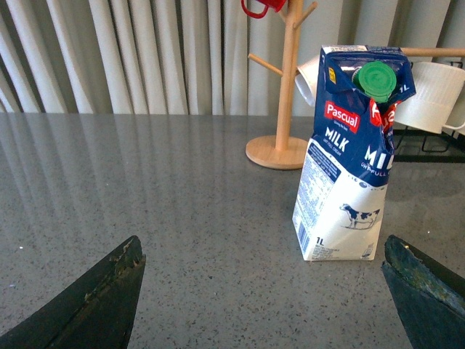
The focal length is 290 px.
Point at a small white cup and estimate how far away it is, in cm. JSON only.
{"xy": [425, 112], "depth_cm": 44.4}
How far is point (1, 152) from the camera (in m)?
0.517
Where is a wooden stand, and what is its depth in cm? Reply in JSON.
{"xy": [278, 152], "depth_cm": 50.6}
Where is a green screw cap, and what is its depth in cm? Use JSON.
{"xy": [375, 78], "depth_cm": 22.3}
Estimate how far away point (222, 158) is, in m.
0.510
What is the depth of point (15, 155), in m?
0.507
